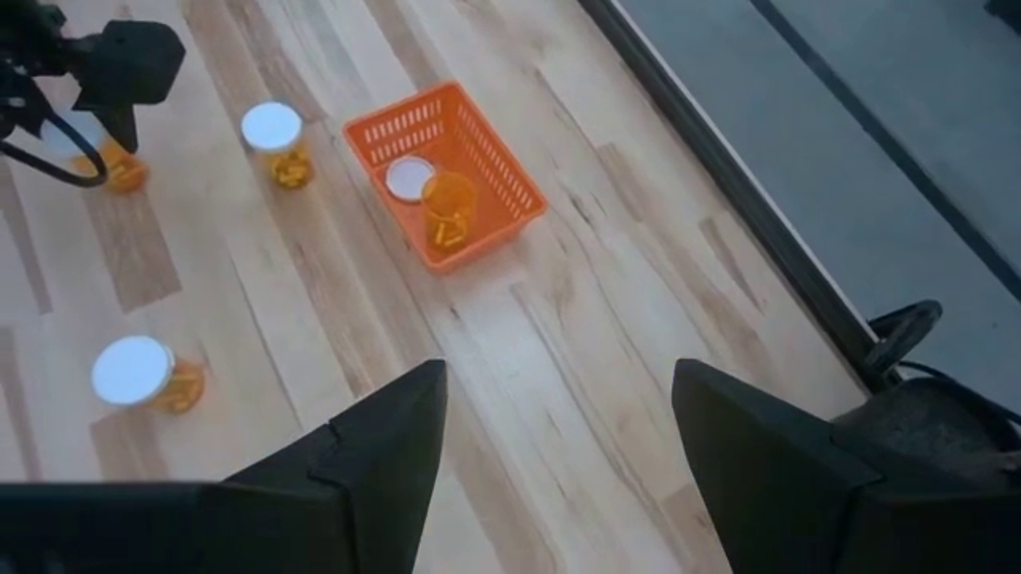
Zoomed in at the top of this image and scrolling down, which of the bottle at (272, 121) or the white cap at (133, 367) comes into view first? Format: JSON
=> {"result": "the bottle"}
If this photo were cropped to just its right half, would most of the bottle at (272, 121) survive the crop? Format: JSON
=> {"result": "no"}
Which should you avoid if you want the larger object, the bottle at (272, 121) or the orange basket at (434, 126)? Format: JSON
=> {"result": "the bottle"}
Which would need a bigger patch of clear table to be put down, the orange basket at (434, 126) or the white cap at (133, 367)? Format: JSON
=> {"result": "the orange basket"}
